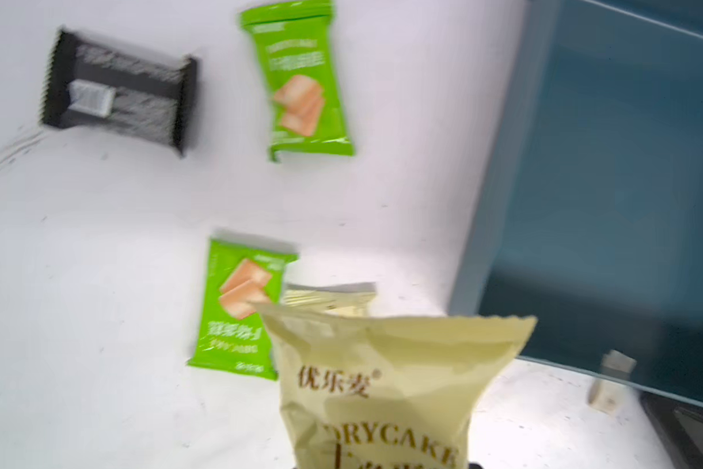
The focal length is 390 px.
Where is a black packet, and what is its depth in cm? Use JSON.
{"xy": [118, 91], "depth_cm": 21.6}
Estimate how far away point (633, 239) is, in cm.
23.6
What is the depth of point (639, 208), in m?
0.234
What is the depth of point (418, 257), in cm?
23.0
